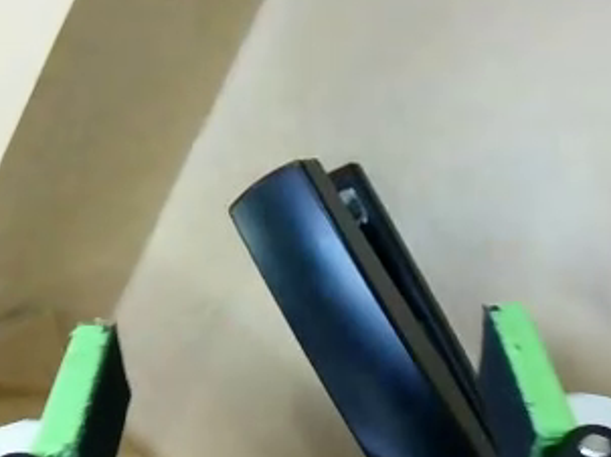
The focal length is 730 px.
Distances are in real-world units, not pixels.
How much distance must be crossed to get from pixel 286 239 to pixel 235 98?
0.302 feet

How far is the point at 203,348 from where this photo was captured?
271 mm

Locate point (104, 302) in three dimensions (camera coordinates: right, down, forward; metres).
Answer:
(-0.077, 0.029, 0.278)

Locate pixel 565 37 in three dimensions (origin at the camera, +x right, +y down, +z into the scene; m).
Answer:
(0.086, -0.061, 0.227)

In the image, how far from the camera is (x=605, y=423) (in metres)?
0.106

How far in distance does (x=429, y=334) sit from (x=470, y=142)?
6.4 cm

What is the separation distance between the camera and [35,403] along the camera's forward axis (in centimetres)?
25.1

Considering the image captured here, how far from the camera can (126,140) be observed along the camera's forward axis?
9.87 inches

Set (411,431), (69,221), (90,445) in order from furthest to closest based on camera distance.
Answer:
(69,221) → (411,431) → (90,445)

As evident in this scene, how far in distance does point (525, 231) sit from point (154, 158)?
0.134m

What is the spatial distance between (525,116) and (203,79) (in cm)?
11.7

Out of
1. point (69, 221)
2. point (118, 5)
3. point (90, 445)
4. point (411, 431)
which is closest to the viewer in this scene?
point (90, 445)

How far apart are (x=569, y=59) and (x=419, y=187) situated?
0.214 feet

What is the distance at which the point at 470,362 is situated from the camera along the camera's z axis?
0.230 metres

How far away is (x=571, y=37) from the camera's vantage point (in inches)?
8.89

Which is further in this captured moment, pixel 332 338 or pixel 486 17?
pixel 486 17

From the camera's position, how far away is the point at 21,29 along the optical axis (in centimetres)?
21.1

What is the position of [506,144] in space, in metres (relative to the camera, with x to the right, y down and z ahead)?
(0.065, -0.026, 0.233)

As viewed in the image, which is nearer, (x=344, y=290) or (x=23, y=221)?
(x=344, y=290)

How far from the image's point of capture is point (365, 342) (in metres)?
0.197

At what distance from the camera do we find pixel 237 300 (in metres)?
0.267

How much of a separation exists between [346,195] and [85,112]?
89 mm

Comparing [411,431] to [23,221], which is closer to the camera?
[411,431]
